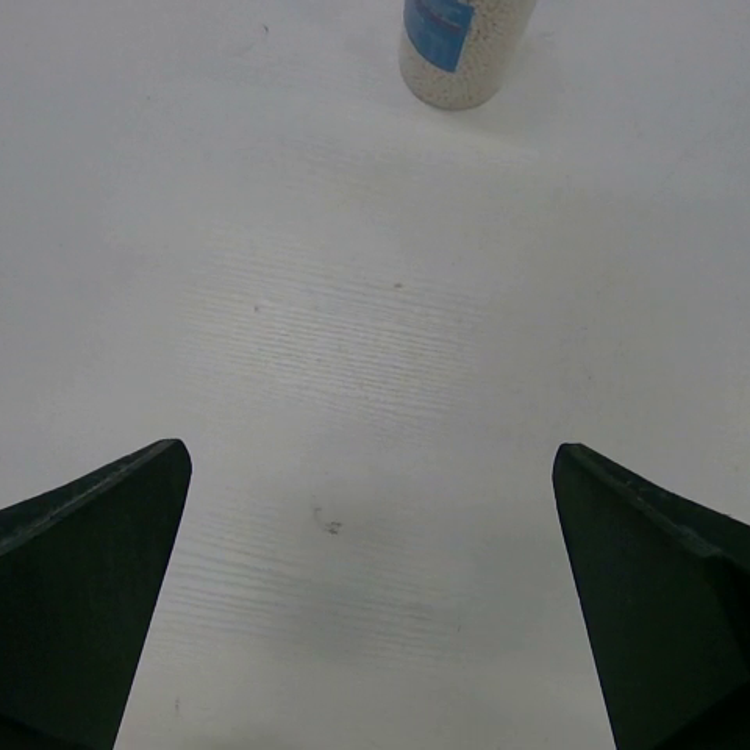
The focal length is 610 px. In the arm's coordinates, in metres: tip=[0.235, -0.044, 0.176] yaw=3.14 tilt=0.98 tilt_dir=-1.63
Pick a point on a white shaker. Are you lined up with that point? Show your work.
White shaker: pixel (457, 42)
Going straight down, the gripper lands at: (360, 447)
Offset right in the picture ~ 0.041 m
Offset up in the picture ~ 0.180 m
Picture right, in the arm's axes = (cos(yaw), sin(yaw)) = (cos(3.14), sin(3.14)) = (-1.000, 0.002)
Picture up, in the arm's axes = (-sin(yaw), cos(yaw)) = (-0.002, -1.000)
Move = offset right * picture right + offset up * picture up = 0.041 * (-1.000, 0.002) + 0.180 * (-0.002, -1.000) = (-0.041, -0.180) m
Goal = tip + move = (0.235, -0.044) + (-0.041, -0.180) = (0.194, -0.224) m
Length of the move = sqrt((-0.041)**2 + (-0.180)**2) = 0.185 m
Lined up (within 0.02 m)? 0.185 >= 0.02, so no
